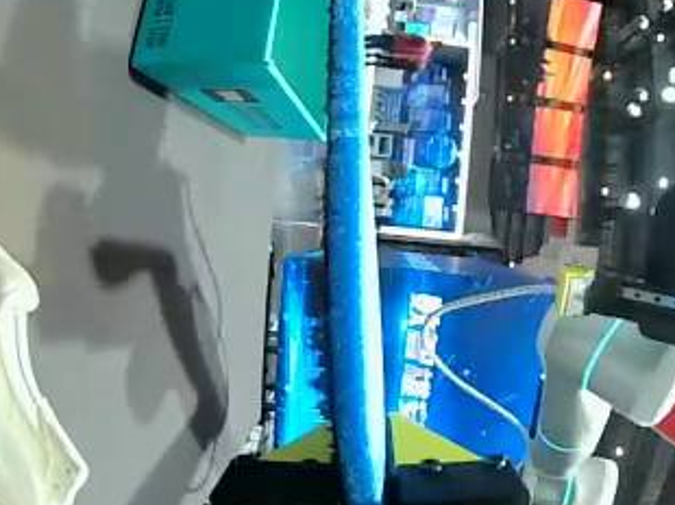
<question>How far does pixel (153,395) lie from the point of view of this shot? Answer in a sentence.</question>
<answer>The distance from the camera to pixel (153,395) is 50.7 cm.</answer>
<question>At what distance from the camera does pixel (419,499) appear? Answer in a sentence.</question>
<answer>Looking through the camera, pixel (419,499) is about 6.5 cm away.</answer>
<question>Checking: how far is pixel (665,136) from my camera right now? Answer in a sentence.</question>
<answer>The estimated depth of pixel (665,136) from the camera is 495.6 cm.</answer>
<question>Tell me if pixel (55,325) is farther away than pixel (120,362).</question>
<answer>No.</answer>
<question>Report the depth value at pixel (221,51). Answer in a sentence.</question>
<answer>Relative to the camera, pixel (221,51) sits at a depth of 37.0 cm.</answer>
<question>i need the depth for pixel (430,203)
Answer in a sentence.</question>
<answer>The range from the camera to pixel (430,203) is 704.2 cm.</answer>
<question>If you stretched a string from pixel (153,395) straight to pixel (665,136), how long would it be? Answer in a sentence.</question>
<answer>The actual distance between pixel (153,395) and pixel (665,136) is close to 665.6 cm.</answer>
